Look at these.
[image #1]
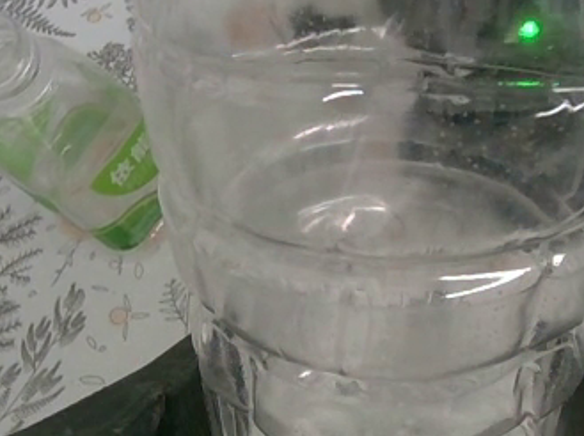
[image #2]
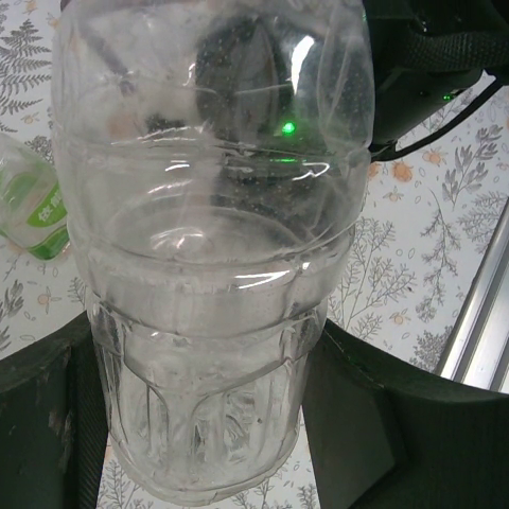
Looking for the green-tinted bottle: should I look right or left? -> left
